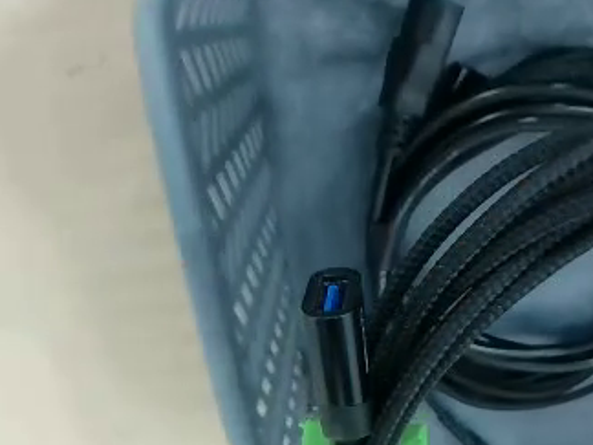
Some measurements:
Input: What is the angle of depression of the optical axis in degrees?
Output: ~70°
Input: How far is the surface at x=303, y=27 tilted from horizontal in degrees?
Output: ~1°
